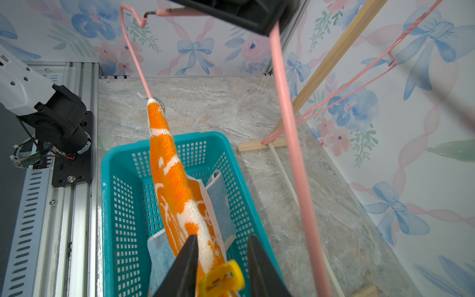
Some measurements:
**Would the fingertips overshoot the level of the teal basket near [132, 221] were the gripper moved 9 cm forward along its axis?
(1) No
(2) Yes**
1

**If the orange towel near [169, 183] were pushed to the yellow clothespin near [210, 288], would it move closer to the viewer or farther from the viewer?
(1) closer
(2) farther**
1

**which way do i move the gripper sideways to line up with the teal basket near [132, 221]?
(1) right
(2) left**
2

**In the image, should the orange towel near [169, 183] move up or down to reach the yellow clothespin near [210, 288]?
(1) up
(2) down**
2

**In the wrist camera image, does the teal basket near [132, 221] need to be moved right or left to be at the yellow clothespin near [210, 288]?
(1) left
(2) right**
2

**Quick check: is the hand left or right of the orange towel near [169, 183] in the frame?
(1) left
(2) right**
2

